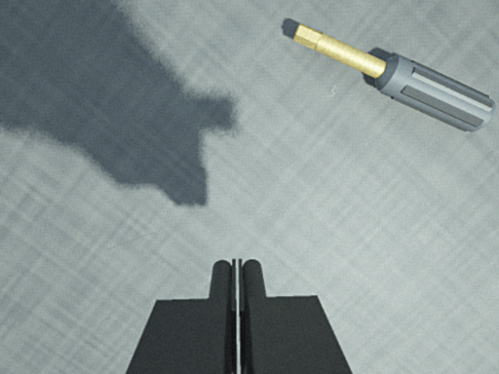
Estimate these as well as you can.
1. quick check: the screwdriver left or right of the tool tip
right
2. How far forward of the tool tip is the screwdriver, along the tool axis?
approximately 3.5 centimeters
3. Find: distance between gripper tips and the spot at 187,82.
approximately 9.1 centimeters
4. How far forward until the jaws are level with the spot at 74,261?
approximately 5.3 centimeters
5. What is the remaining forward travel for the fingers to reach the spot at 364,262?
approximately 5.0 centimeters
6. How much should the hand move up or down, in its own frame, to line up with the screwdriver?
6.9 centimeters up
